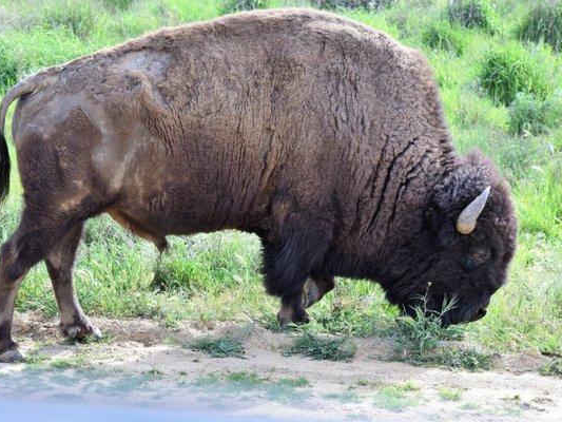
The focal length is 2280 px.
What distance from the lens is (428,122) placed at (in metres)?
14.1

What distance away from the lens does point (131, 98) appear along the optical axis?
1278 centimetres

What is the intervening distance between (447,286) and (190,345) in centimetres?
170

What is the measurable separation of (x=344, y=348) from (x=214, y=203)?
1.15 m

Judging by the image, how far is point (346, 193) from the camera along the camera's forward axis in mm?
13624

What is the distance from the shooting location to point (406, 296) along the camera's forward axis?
1402 centimetres

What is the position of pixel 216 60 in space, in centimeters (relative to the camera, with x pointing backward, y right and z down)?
(-1339, -38, -88)

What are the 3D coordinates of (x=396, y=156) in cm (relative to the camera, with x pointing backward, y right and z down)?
(-1385, 70, -33)

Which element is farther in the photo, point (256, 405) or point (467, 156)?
point (467, 156)

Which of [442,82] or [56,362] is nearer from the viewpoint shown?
[56,362]

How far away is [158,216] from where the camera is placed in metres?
13.2

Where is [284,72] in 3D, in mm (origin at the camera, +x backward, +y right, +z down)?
(-13531, 19, -823)

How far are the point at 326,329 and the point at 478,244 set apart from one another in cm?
118

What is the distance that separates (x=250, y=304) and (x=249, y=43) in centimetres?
216

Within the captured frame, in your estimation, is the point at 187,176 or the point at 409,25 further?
the point at 409,25

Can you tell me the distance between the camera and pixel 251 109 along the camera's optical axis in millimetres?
13383

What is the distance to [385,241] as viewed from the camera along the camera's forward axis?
13889 mm

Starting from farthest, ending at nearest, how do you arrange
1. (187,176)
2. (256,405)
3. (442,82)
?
(442,82)
(187,176)
(256,405)

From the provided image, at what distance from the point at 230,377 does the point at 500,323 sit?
9.40 ft

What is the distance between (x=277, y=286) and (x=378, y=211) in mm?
760

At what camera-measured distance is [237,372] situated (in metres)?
12.1

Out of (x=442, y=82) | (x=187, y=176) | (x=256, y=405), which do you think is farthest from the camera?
(x=442, y=82)

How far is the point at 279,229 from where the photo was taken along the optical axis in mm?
13563
